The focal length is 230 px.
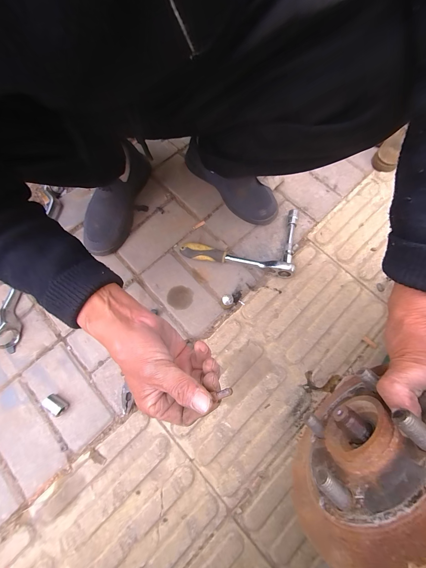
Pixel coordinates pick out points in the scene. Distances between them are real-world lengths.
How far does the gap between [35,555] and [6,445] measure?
18.3cm

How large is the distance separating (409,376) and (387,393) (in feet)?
0.066

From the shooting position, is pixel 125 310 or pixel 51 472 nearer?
pixel 125 310

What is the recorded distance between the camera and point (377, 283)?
0.522 meters

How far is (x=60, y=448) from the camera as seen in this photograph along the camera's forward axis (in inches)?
16.79

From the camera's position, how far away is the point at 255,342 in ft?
1.562

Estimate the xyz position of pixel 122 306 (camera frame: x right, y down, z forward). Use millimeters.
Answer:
(-100, 25, 251)

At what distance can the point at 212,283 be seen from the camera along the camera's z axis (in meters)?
0.520

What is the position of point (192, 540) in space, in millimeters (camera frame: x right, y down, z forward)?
(-35, 438, 389)

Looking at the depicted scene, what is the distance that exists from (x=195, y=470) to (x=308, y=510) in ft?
1.001

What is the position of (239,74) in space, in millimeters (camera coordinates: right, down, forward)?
(30, -238, 260)

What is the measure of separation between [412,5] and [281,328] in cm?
43.5

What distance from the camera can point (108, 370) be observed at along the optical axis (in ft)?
1.526

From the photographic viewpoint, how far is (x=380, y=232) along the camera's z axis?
560 millimetres

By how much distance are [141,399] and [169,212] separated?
0.453 m

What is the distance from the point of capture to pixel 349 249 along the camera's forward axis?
1.756 feet

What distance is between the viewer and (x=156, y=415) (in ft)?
0.726

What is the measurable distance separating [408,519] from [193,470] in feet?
1.270

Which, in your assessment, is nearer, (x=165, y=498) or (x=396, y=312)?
(x=396, y=312)

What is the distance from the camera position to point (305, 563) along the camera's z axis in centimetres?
38.4

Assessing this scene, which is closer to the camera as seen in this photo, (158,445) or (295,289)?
(158,445)

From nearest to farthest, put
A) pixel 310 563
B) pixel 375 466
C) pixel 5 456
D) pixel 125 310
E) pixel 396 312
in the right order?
pixel 375 466, pixel 396 312, pixel 125 310, pixel 310 563, pixel 5 456

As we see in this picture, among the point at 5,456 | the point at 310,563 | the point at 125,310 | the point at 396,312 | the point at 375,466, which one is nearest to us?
the point at 375,466
